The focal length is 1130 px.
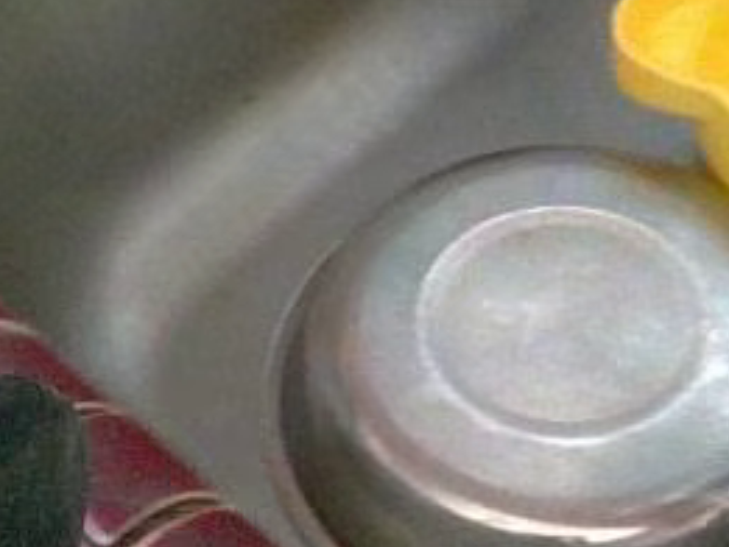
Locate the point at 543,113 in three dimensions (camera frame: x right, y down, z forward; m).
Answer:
(0.054, -0.049, 0.350)

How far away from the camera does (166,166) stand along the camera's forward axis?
0.325 meters

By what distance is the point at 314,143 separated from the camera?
1.133ft

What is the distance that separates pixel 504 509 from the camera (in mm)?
255

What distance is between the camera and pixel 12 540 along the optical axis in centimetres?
8.0

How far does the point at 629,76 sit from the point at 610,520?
0.113m

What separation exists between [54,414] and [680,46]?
0.799ft

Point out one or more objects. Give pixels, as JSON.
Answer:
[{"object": "upturned steel bowl", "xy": [557, 389]}]

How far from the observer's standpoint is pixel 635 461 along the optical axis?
25.6cm

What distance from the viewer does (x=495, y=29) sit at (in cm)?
37.2

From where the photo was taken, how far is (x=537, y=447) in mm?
262

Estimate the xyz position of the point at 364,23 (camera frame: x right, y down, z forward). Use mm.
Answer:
(0, -77, 358)

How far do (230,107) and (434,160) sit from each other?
0.063 metres

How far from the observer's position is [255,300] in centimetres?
32.4
